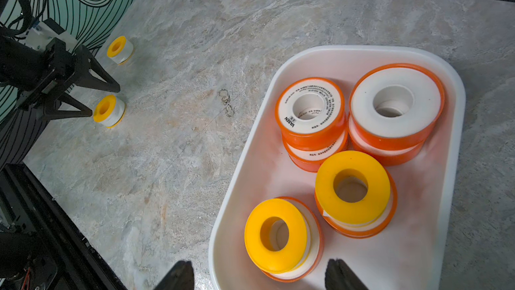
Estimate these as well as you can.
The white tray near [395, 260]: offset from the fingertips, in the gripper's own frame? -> 12.0 cm right / 8.3 cm down / 7.0 cm forward
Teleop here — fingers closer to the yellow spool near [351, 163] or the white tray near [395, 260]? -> yellow spool
